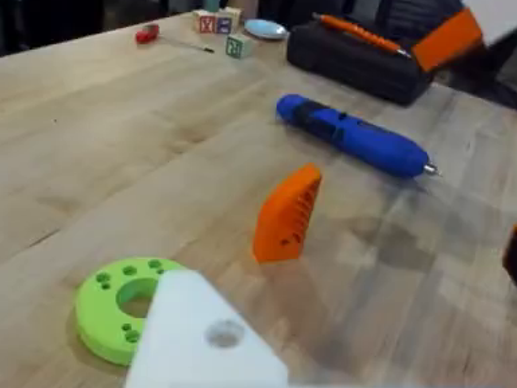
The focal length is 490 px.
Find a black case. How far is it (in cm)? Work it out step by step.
Location: (328, 51)
Endpoints: (350, 85), (366, 44)
Size in the image = sqrt((366 - 350)^2 + (85 - 44)^2) = 44 px
Real size: about 6.8 cm
Depth = focal length * real size / size in the image = 490 * 6.8 / 44 = 75.7 cm
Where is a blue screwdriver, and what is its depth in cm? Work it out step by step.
Location: (357, 137)
Endpoints: (278, 102), (438, 173)
Size in the image = sqrt((438 - 278)^2 + (173 - 102)^2) = 175 px
Real size: about 22.3 cm
Depth = focal length * real size / size in the image = 490 * 22.3 / 175 = 62.4 cm
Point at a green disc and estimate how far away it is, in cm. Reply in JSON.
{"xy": [124, 279], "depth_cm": 34.7}
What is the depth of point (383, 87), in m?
0.777
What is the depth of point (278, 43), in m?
0.919
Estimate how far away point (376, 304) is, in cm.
40.6
